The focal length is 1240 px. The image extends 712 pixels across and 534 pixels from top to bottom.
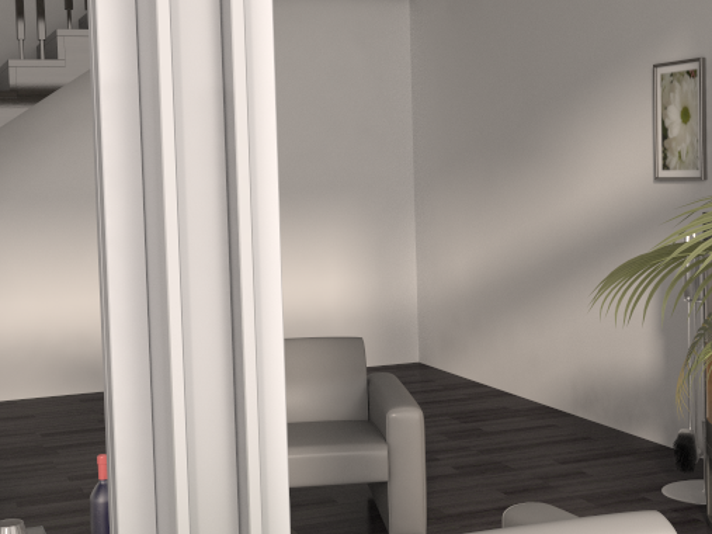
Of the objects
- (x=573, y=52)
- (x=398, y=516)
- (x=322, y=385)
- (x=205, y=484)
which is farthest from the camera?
(x=573, y=52)

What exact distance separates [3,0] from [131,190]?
678 cm

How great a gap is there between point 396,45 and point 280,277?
745 cm

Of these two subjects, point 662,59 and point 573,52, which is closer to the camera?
point 662,59

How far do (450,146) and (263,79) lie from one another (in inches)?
270

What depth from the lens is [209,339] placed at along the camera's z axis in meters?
1.71

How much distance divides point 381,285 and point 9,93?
3126 millimetres

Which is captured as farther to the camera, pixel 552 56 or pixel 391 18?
pixel 391 18

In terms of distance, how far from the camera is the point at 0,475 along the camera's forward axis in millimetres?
6157

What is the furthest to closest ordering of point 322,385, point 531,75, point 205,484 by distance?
point 531,75, point 322,385, point 205,484

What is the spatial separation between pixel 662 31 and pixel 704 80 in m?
0.44

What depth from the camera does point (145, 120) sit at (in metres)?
1.71

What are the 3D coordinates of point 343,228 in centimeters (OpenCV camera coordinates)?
(-9, -28, 895)

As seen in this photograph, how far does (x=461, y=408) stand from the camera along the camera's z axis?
7.44 metres

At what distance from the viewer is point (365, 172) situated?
898 cm

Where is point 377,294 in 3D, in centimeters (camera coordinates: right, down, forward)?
(15, 20, 907)

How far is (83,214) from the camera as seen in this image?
8.30m

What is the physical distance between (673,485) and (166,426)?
4.24 meters

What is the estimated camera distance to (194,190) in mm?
1689

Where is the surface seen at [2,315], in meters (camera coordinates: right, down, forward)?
(-2.29, 0.31, 8.15)

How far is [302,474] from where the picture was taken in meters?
4.67

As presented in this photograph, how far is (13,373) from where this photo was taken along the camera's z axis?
8205 mm

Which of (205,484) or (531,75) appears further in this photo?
(531,75)
